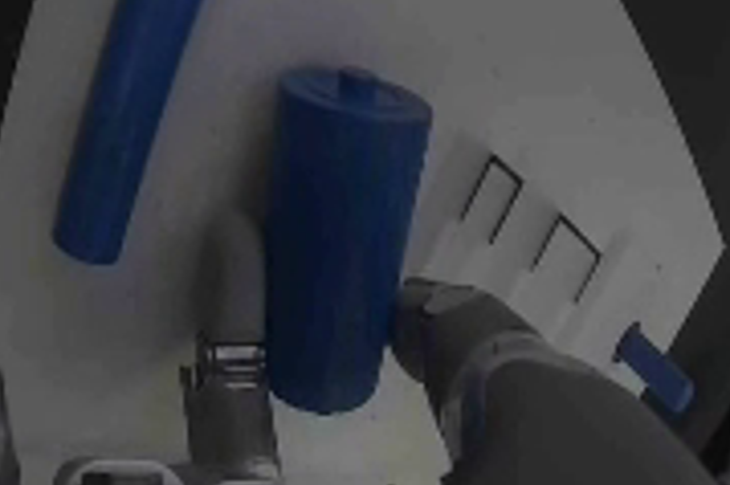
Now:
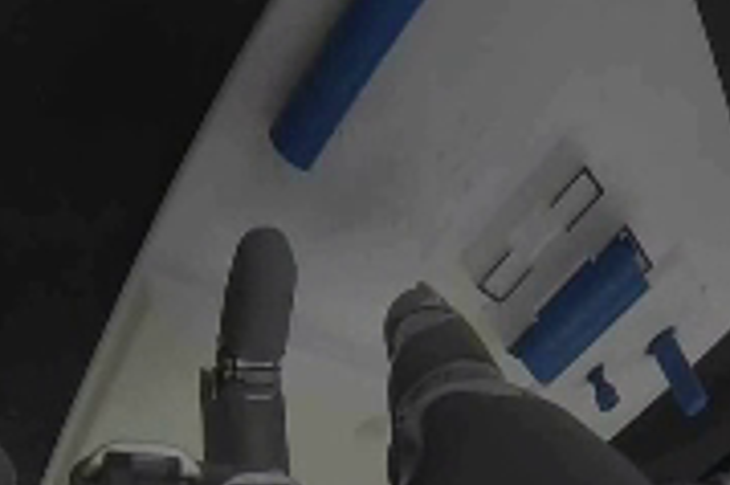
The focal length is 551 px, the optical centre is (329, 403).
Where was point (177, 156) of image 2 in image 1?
out of view
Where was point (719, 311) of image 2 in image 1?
[680, 287]
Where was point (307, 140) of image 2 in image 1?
[105, 218]
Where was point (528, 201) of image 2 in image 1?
[434, 224]
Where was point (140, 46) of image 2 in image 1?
out of view
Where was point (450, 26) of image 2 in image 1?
[275, 17]
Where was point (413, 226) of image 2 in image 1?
hidden
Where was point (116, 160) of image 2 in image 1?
out of view
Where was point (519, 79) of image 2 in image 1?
[386, 67]
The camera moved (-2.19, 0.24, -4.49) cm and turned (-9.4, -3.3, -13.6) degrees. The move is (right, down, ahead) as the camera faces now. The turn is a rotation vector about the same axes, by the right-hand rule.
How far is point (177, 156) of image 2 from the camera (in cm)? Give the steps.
Match in image 1: out of view, so can't triangulate
Depth by eye: about 14.5 cm
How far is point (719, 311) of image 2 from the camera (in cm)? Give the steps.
Match in image 1: (680, 287)
Lens distortion: too large to triangulate
Depth by eye: about 32.3 cm
